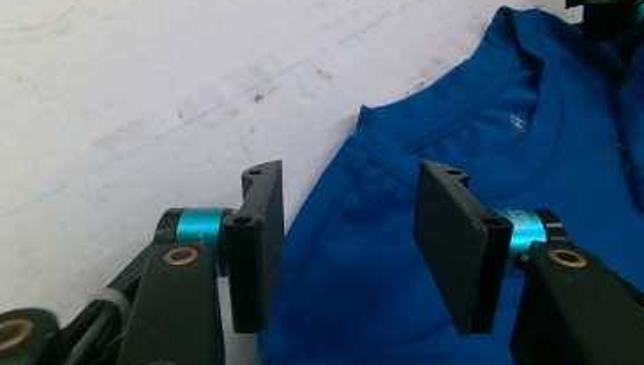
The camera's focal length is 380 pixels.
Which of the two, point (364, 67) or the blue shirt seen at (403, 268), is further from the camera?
point (364, 67)
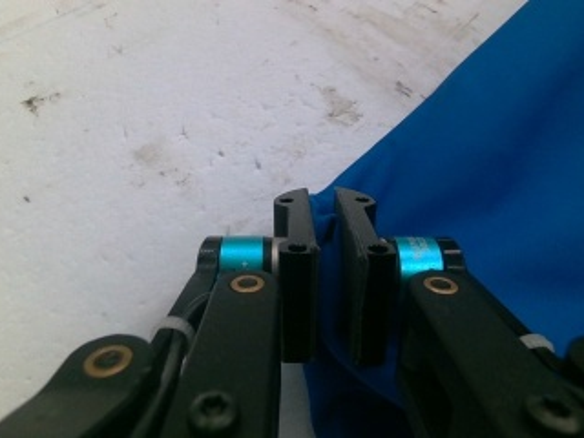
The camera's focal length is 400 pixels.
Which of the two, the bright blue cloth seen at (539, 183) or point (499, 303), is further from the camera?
the bright blue cloth seen at (539, 183)
